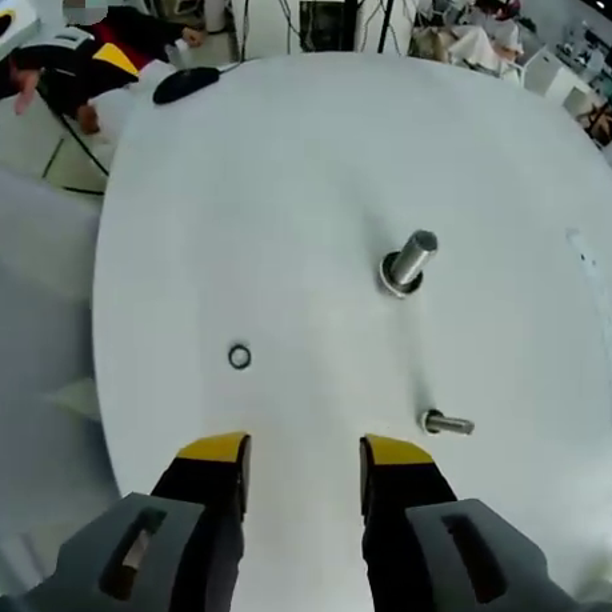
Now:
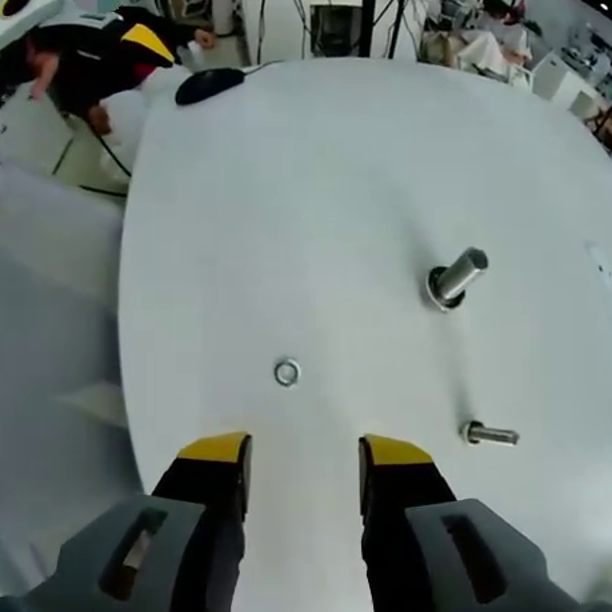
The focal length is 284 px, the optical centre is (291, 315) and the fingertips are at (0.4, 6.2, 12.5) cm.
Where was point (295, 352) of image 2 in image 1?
[249, 337]
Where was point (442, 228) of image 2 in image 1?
[404, 215]
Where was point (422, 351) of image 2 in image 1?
[376, 337]
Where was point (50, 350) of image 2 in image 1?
[34, 348]
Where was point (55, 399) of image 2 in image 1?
[38, 397]
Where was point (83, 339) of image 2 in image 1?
[63, 337]
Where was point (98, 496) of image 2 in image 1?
[77, 490]
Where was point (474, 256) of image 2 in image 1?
[421, 238]
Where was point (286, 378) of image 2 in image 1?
[239, 361]
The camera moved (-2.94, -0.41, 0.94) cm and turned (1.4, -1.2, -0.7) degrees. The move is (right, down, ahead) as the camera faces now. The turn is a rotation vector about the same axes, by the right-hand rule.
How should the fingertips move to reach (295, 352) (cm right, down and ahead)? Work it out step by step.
Same point in image 1: (249, 337)
Lens distortion: small
With the camera's turn undone = (249, 337) rotated by (-1.4, 1.2, 0.7) degrees = (255, 343)
Disparity in x = 255 - 295 = -40 px
Pixels from centre = 255 - 291 = -36 px
Depth = (focal length · move right - pixels from centre · move ahead) / disparity = (284 · (-2.94) - (-36) · 0.94) / (-40) = (-834.96 - (-33.84)) / (-40) = -801.12 / (-40) = 20.0 cm
Right of the camera = (x - centre x) · depth / focal length = (295 - 291) · 20.0 / 284 = 0.3 cm
Down from the camera = (y - centre y) · depth / focal length = (352 - 315) · 20.0 / 284 = 2.6 cm
Offset = (right, down, depth) - fingertips = (0.3, 2.6, 20.0) - (0.4, 6.2, 12.5) = (-0.1, -3.6, 7.5) cm
Between the fingers? no
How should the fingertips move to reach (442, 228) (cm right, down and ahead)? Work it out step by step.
Same point in image 1: (404, 215)
Lens distortion: too large to triangulate
Estimated depth ≈ 22.5 cm
Right of the camera ≈ 13.7 cm
Down from the camera ≈ -8.0 cm
Offset = (right, down, depth) - fingertips = (13.7, -8.0, 22.5) - (0.4, 6.2, 12.5) = (13.3, -14.2, 10.0) cm
Between the fingers? no
